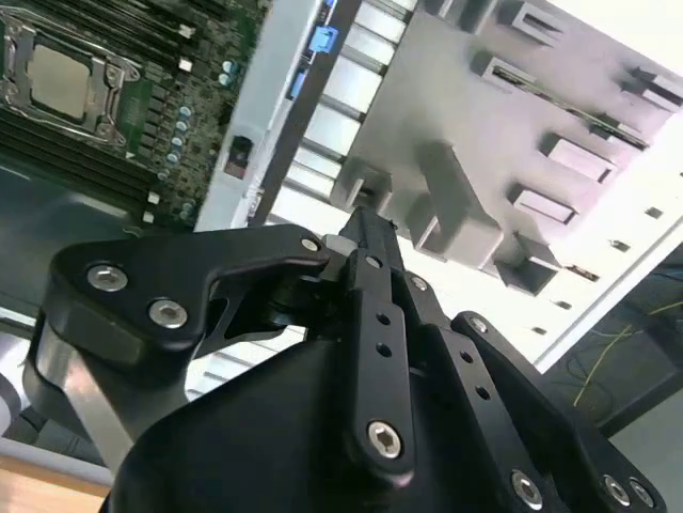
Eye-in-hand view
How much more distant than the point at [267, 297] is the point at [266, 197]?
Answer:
0.250 m
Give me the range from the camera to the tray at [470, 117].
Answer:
0.332 m
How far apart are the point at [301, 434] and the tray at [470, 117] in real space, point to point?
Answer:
0.317 m
